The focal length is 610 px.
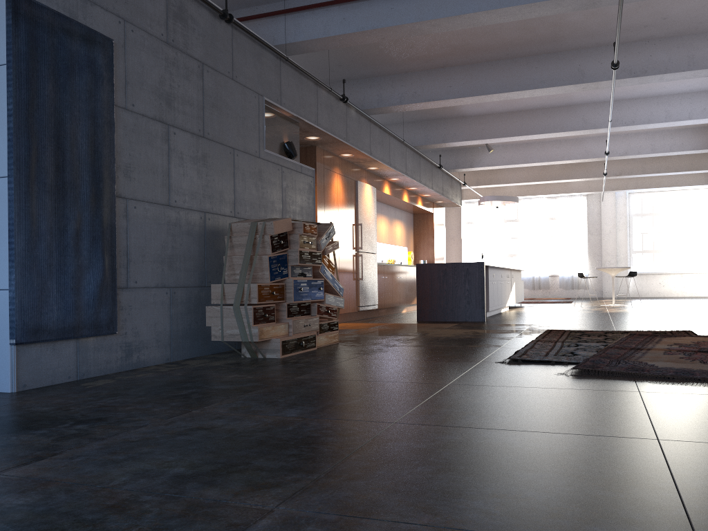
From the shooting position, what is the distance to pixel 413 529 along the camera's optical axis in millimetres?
1585

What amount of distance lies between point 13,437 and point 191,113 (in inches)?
143

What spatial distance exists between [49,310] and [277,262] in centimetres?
204

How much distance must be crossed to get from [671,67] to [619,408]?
7058mm

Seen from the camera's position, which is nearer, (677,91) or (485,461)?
(485,461)

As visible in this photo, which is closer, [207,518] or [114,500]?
[207,518]

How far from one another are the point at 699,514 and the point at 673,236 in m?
22.2

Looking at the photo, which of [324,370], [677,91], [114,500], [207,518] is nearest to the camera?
[207,518]

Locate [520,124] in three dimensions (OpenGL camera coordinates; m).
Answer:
(2.73, 3.00, -11.93)

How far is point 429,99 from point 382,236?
4.50 metres

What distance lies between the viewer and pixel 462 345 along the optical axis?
619cm

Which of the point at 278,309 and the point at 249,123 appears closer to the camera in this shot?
the point at 278,309

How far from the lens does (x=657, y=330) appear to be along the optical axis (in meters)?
7.38

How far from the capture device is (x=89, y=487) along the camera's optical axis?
1.96 meters

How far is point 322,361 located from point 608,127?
7.84 m

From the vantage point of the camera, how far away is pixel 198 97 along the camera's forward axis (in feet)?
18.5

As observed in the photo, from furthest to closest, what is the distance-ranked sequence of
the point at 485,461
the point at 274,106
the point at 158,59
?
the point at 274,106 > the point at 158,59 > the point at 485,461

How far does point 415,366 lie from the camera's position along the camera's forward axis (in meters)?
4.66

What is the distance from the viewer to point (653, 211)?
2186 cm

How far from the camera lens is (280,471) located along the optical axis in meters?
2.09

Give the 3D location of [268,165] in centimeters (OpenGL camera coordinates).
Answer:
(-125, 126, -684)

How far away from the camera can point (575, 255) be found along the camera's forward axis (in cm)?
2233

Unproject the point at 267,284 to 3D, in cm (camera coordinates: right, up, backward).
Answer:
(-100, -5, -544)
